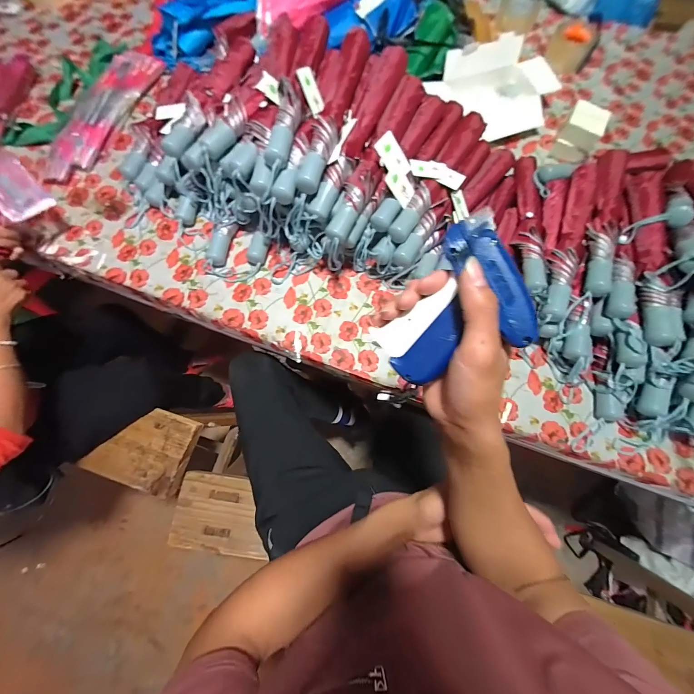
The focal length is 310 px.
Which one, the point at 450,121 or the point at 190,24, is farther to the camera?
the point at 190,24

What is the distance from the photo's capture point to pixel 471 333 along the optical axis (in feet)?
0.727

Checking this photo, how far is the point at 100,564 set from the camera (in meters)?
1.131

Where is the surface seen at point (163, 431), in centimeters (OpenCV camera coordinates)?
(-44.1, 20.4, 75.7)

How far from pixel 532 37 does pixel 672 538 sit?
59.74 inches

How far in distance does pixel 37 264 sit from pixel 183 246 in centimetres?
33.1

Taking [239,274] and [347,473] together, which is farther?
[239,274]

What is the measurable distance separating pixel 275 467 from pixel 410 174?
1.881 feet

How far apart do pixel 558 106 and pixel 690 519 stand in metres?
1.172

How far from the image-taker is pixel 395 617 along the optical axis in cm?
29.2

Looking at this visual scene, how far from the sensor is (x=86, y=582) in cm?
110.3

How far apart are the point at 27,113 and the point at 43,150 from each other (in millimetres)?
127

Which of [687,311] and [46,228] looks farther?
[46,228]

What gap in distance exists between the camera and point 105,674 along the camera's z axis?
3.390ft

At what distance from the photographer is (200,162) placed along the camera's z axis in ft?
1.884

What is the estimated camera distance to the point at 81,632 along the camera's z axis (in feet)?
3.469

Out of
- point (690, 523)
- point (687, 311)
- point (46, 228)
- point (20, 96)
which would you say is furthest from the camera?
point (690, 523)

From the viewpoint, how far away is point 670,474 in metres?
0.528

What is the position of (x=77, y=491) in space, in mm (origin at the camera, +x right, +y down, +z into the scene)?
(-1013, 545, 1184)

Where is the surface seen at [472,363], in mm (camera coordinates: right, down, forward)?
(88, 12, 221)

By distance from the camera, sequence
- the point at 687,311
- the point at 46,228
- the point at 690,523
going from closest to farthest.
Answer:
1. the point at 687,311
2. the point at 46,228
3. the point at 690,523

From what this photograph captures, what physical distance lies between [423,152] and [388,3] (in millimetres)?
482

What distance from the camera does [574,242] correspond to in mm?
563
